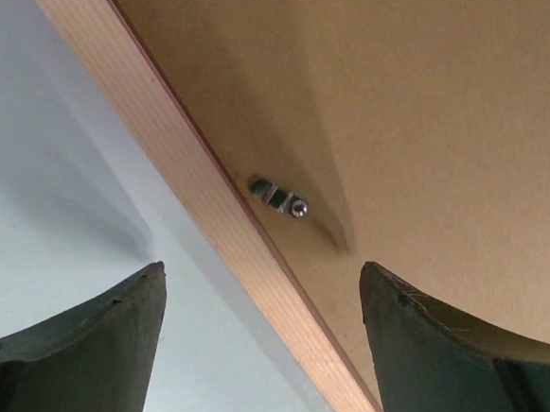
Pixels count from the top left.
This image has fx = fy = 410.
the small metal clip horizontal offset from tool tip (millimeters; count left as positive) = -6
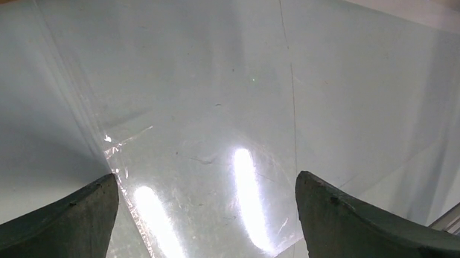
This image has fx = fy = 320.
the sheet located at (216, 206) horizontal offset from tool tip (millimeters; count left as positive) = -7
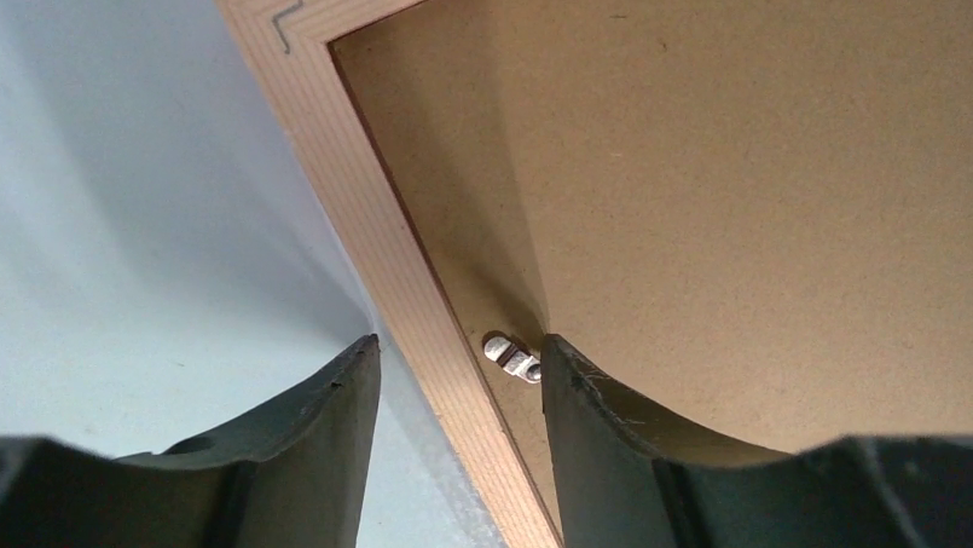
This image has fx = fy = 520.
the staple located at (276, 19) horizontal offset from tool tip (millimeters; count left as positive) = 39
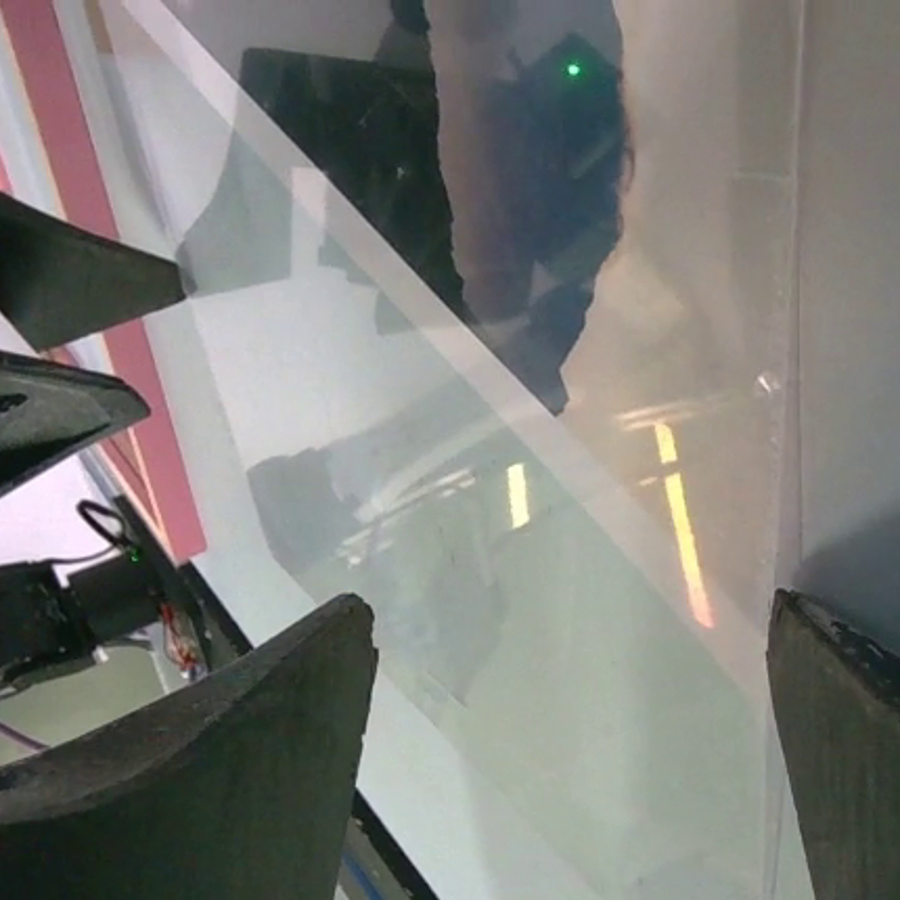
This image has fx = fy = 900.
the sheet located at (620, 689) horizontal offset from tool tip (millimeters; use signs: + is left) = -12
